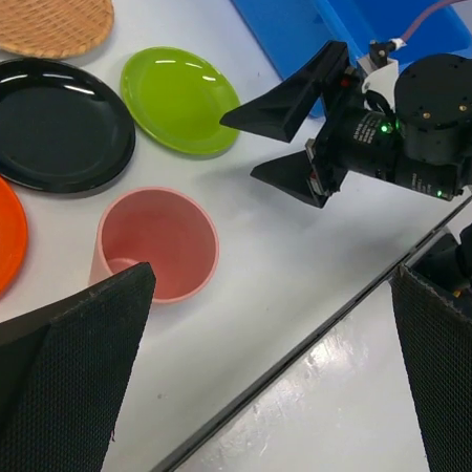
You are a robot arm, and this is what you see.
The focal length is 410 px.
**Question:** I need to line up with the pink cup. How far sideways in cm?
**Answer:** Left: 10.2 centimeters.

**Question:** I need to line up with the black plate at [40, 121]. How far sideways in cm?
**Answer:** Left: 23.4 centimeters.

**Question:** I need to line up with the green plate at [177, 97]. How far sideways in cm?
**Answer:** Left: 13.0 centimeters.

**Question:** How much reach is still needed along the approach axis to get level with the black plate at [40, 121] in cm?
**Answer:** 24.4 centimeters.

**Question:** Please tell me the depth of the pink cup as seen from the camera. (Unit: cm)
**Answer:** 34.1 centimeters.

**Question:** Robot, how far forward along the tool axis is the green plate at [177, 97] from your fingertips in cm?
**Answer:** 35.7 centimeters.

